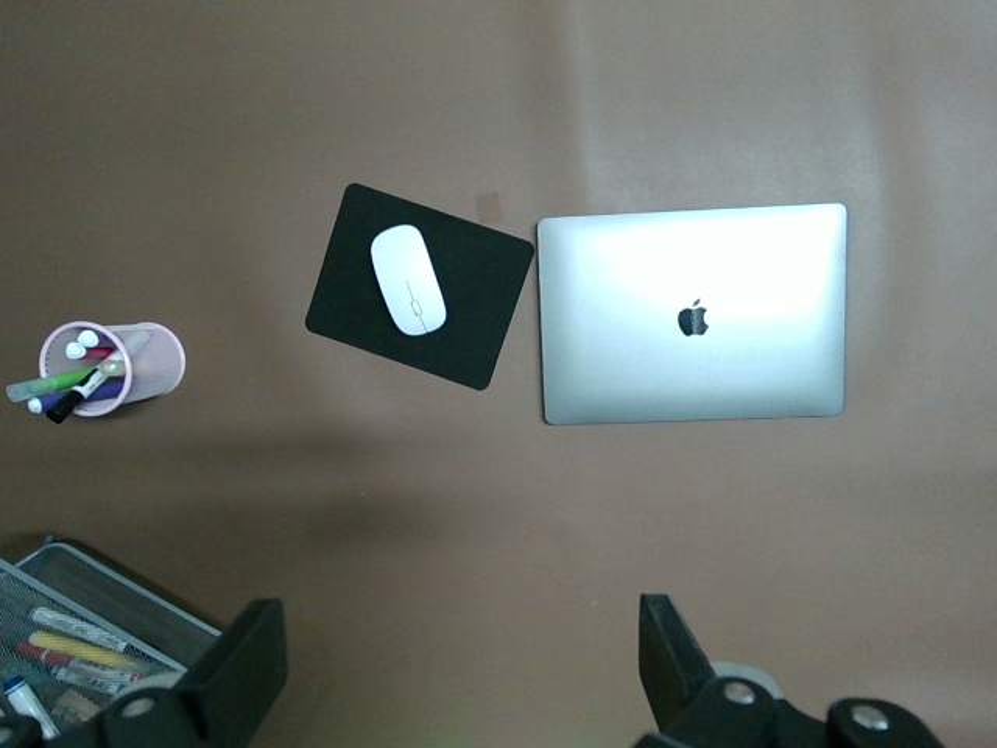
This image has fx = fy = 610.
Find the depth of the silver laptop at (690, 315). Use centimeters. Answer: 60.7 centimeters
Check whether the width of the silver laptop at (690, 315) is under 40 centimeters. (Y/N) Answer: Y
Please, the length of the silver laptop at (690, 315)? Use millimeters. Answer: 301 millimeters
